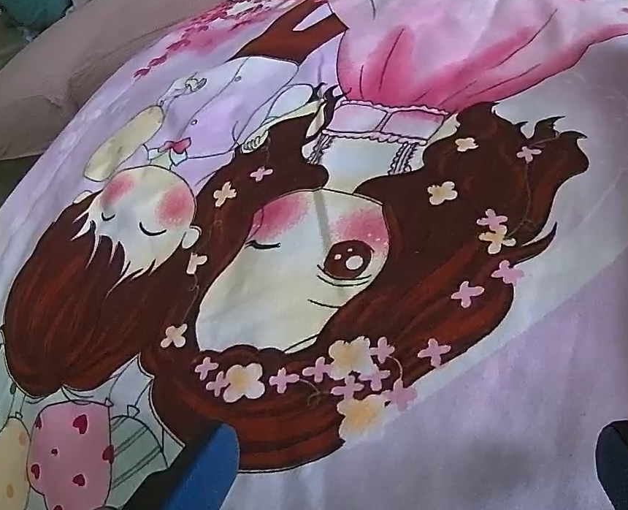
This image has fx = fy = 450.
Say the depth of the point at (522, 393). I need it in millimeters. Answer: Roughly 123 mm from the viewpoint.
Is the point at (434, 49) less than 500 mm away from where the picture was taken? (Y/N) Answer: Y.
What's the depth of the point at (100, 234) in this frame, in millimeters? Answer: Roughly 239 mm from the viewpoint.
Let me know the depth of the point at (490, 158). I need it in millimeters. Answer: About 182 mm from the camera.
